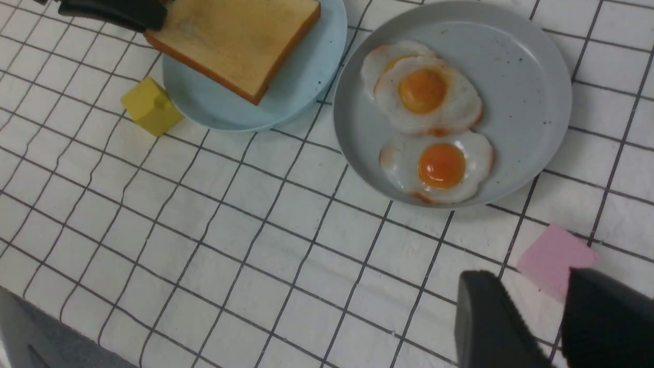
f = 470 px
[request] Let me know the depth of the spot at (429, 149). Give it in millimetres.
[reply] 381mm.
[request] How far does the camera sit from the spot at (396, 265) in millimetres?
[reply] 367mm.
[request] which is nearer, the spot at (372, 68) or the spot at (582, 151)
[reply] The spot at (582, 151).
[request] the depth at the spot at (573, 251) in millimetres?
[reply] 305mm.
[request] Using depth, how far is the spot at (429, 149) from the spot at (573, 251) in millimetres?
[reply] 131mm.
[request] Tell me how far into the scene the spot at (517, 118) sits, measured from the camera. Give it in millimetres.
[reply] 377mm.
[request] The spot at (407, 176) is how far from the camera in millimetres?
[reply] 382mm.
